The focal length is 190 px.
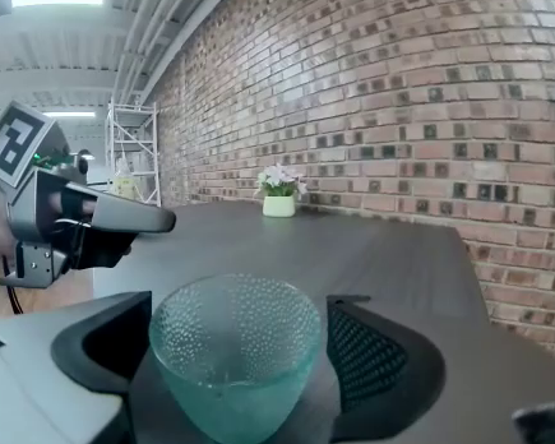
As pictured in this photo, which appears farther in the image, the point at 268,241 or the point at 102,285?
the point at 268,241

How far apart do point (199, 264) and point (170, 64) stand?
2479 millimetres

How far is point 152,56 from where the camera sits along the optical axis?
1.84 metres

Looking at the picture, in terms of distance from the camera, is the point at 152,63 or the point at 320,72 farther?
the point at 152,63

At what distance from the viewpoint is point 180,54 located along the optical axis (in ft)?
4.50

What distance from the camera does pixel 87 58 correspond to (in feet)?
4.49

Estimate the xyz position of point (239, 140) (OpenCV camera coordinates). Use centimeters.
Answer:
(-22.2, -49.3, 108.6)

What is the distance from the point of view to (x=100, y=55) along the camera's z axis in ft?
4.75

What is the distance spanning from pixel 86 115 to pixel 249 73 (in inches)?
154.91

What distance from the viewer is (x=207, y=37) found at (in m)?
1.07

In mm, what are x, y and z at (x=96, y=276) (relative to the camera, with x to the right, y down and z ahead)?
(-303, 104, 238)

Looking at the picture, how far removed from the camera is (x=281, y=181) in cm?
67.9

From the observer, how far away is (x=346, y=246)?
0.44 meters

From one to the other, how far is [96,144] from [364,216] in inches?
215.36

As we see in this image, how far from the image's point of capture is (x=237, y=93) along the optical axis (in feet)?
3.30

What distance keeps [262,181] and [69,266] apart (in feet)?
2.13

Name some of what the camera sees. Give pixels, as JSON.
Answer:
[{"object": "teal bubbled glass cup", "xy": [237, 371]}]

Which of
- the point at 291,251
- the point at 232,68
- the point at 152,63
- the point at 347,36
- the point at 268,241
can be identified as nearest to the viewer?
the point at 291,251
